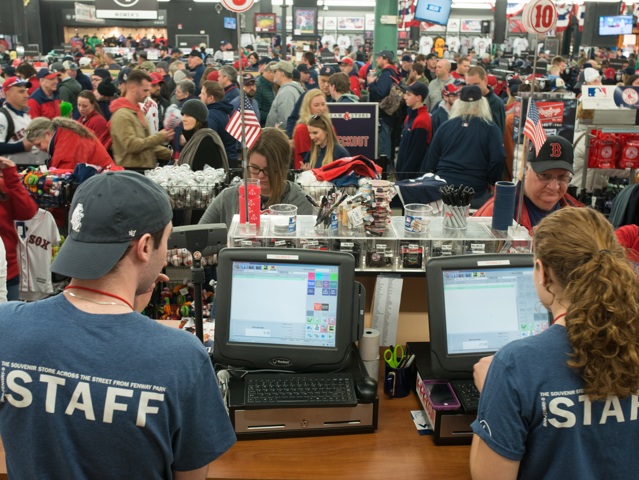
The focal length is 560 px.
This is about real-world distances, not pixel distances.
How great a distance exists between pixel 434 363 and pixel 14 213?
299 centimetres

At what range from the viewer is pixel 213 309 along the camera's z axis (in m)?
2.29

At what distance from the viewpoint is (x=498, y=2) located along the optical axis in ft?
90.4

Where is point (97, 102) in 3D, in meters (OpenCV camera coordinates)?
(-2.60, -1.61, 6.57)

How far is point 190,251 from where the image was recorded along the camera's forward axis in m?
2.04

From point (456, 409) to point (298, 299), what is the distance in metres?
0.65

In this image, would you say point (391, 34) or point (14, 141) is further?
point (391, 34)

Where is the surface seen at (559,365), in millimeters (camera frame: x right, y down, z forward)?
(562, 294, 1330)

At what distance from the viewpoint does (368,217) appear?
229 centimetres

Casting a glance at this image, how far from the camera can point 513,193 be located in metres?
2.37

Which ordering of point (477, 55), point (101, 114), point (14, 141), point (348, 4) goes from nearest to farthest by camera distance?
point (14, 141) < point (101, 114) < point (477, 55) < point (348, 4)

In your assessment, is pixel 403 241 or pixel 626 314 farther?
pixel 403 241

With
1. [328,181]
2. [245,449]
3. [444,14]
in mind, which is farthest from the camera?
[444,14]

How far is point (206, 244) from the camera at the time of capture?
2069 millimetres

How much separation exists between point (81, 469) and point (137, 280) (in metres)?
0.43

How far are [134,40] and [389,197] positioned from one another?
26445mm

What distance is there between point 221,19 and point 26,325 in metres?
28.3

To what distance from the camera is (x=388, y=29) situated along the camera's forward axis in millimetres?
12144

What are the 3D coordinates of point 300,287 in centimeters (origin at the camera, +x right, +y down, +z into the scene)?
(-7, 17, 204)

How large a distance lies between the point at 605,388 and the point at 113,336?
1.10 metres

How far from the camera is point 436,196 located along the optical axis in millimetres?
3979

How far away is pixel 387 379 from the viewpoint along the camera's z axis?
2.14 m

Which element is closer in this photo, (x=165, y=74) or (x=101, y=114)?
(x=101, y=114)
